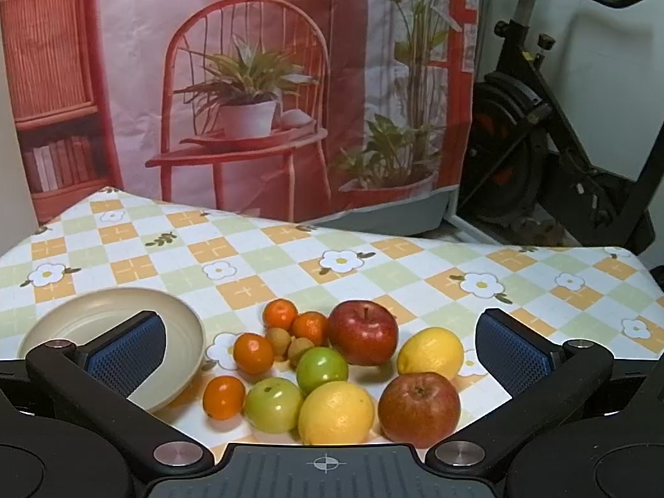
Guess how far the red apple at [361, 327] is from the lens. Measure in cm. about 42.1 centimetres
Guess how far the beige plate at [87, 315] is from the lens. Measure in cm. about 47.6 centimetres
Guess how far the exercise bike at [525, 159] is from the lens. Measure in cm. about 139.4 centimetres
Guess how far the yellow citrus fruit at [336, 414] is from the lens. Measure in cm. about 33.8 centimetres
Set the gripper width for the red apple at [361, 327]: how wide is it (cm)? about 6.5 centimetres
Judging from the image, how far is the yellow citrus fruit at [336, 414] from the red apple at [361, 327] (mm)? about 99 millimetres
